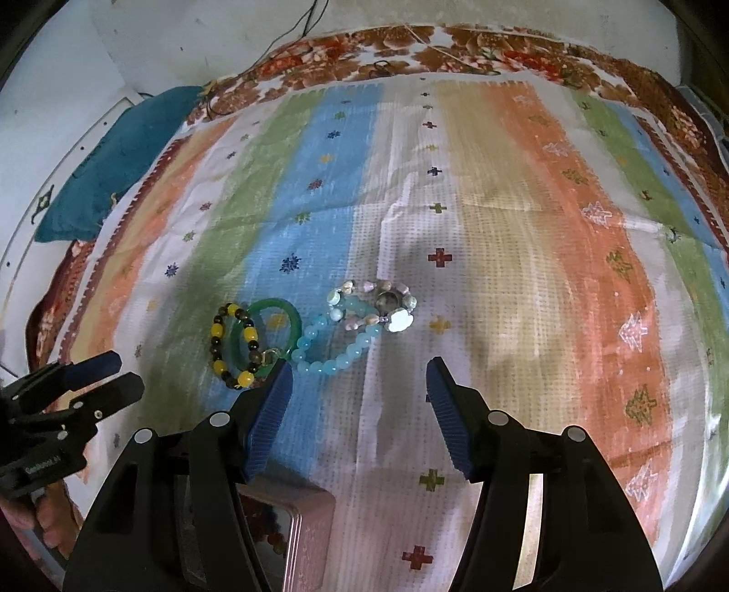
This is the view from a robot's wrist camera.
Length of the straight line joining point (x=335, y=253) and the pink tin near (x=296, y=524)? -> 0.221m.
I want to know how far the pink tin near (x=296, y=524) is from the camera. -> 0.104m.
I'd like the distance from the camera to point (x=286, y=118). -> 0.435m.
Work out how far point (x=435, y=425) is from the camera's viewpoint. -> 0.171m.
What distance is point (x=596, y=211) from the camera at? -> 0.219m.
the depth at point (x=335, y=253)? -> 0.260m.
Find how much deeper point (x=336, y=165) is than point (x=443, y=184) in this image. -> 0.057m.
